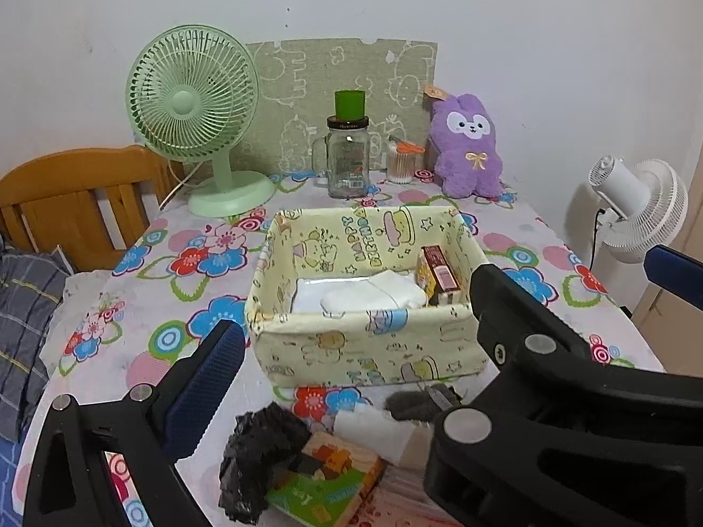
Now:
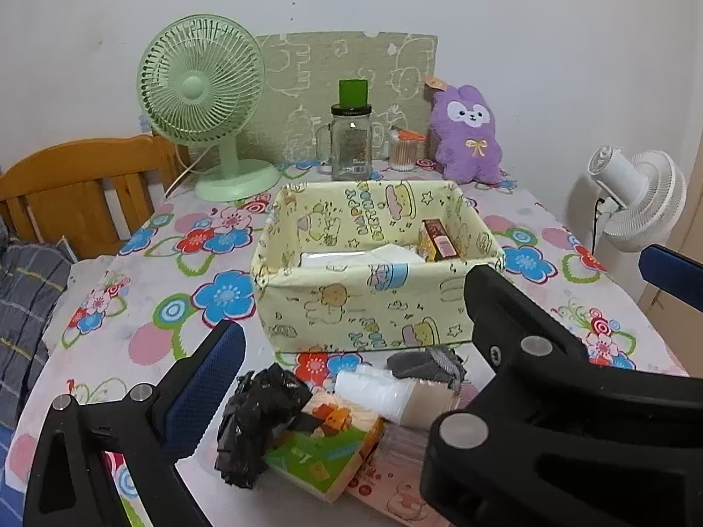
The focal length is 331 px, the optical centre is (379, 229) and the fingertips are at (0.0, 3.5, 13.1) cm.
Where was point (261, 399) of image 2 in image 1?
[261, 441]
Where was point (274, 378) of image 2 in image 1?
[272, 417]
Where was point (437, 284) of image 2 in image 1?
[437, 327]
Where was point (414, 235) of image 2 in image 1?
[413, 261]
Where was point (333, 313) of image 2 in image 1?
[331, 355]
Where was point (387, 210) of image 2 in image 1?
[386, 237]
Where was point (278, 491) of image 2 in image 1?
out of view
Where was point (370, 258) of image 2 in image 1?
[367, 289]
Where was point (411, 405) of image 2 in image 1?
[409, 447]
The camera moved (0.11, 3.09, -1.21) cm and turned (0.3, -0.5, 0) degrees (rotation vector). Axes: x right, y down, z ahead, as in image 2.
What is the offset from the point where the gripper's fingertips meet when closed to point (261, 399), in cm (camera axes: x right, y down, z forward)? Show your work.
Match in image 1: (261, 441)
Lens distortion: too large to triangulate
Depth ≈ 19.4 cm
Right of the camera ≈ -8.1 cm
Down from the camera ≈ 11.6 cm
Offset = (right, down, depth) - fingertips = (-8.1, 11.6, 19.4) - (0.0, 3.5, 13.1) = (-8.1, 8.1, 6.3) cm
Between the fingers? no
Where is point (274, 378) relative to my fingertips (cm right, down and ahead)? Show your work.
Match in image 1: (272, 417)
Lens distortion: too large to triangulate
Depth ≈ 22.0 cm
Right of the camera ≈ -7.9 cm
Down from the camera ≈ 11.1 cm
Offset = (right, down, depth) - fingertips = (-7.9, 11.1, 22.0) - (0.0, 3.5, 13.1) = (-7.9, 7.6, 8.9) cm
Between the fingers? no
